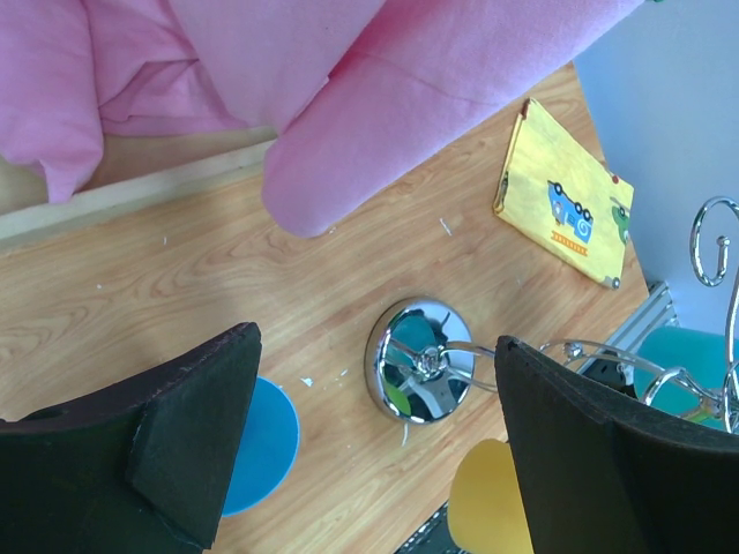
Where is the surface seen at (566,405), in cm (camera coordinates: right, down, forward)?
(3.8, 2.5, 9.1)

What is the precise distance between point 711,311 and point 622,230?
0.781ft

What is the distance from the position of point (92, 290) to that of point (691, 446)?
0.413 m

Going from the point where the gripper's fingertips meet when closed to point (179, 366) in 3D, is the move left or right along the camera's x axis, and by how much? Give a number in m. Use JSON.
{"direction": "left", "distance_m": 0.045}

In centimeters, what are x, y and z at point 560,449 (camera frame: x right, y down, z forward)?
(3.8, 3.5, 9.3)

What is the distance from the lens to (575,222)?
67.6cm

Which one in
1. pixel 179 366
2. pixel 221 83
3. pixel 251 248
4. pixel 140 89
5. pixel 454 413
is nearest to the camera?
pixel 179 366

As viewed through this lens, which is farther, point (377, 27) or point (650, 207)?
point (650, 207)

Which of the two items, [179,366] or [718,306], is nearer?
[179,366]

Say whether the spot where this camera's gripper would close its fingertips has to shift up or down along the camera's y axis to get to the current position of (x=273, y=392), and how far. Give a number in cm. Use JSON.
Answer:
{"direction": "down", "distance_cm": 5.1}

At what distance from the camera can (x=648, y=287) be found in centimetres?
84.3

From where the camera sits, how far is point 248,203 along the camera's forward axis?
43.8 cm

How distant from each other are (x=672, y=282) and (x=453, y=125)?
83.0 centimetres

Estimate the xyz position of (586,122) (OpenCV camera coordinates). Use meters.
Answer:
(0.343, -0.259, 0.734)

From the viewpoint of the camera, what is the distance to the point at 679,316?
2.779 feet

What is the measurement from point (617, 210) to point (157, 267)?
690 mm

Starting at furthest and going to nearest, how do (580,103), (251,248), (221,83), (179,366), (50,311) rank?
(580,103), (251,248), (50,311), (221,83), (179,366)

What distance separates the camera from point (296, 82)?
237 mm

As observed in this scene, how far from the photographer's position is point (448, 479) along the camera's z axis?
1.804ft

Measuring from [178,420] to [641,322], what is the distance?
865 millimetres

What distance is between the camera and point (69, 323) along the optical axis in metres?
0.358

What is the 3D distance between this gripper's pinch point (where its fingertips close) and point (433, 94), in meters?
0.095

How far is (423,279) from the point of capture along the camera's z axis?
54.3cm

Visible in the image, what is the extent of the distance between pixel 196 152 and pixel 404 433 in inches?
14.54

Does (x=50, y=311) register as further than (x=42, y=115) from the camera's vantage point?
Yes

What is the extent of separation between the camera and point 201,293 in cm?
41.2

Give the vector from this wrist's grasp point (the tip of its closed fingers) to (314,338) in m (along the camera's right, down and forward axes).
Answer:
(-0.063, 0.041, 0.318)
